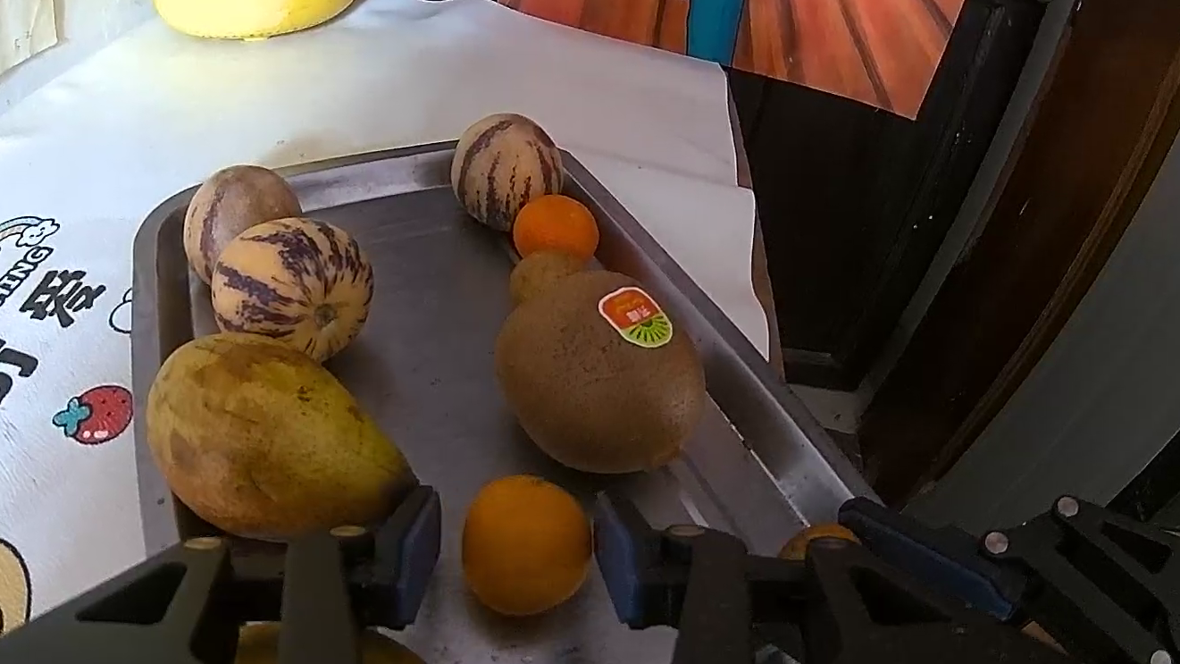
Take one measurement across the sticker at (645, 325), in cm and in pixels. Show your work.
Real span: about 2.1 cm
Edge pixels: (611, 292), (664, 344)
Span in the image = sqrt((664 - 611)^2 + (344 - 292)^2) = 74 px
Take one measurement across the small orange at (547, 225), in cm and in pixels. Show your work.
Real span: about 3.3 cm
Edge pixels: (514, 224), (598, 228)
Span in the image = sqrt((598 - 514)^2 + (228 - 224)^2) = 84 px
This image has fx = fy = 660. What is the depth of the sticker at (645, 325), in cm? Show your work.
Distance from the camera = focal length * real span / span in the image = 660 * 2.1 / 74 = 18.7 cm
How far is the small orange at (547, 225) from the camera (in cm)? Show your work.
Distance from the camera = focal length * real span / span in the image = 660 * 3.3 / 84 = 25.9 cm
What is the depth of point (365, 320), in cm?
24.1
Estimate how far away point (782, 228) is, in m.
0.934
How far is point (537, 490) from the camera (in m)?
0.149
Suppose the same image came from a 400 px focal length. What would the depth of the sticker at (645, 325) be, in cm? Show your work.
Distance from the camera = focal length * real span / span in the image = 400 * 2.1 / 74 = 11.4 cm
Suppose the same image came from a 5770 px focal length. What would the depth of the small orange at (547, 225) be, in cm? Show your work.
Distance from the camera = focal length * real span / span in the image = 5770 * 3.3 / 84 = 226.7 cm
